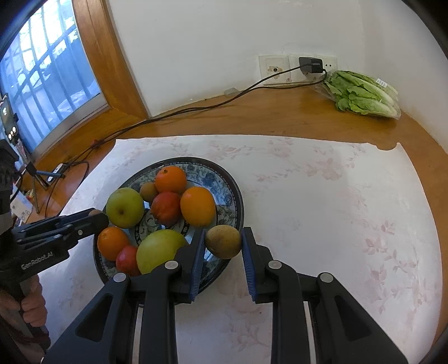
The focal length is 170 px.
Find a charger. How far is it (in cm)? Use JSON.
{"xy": [310, 65], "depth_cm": 30.6}
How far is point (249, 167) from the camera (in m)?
0.21
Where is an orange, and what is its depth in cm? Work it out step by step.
Position in the image: (198, 207)
Edge pixels: (180, 206), (215, 206)
Apparent span = 215 - 180 = 35 px
True span ~ 3.1 cm
Depth = focal length * true span / apparent span = 170 * 3.1 / 35 = 15.1 cm
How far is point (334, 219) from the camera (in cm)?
13.7
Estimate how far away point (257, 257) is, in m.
0.09
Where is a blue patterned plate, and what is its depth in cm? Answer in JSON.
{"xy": [206, 173], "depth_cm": 19.5}
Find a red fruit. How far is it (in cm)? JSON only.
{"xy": [165, 206], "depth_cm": 15.0}
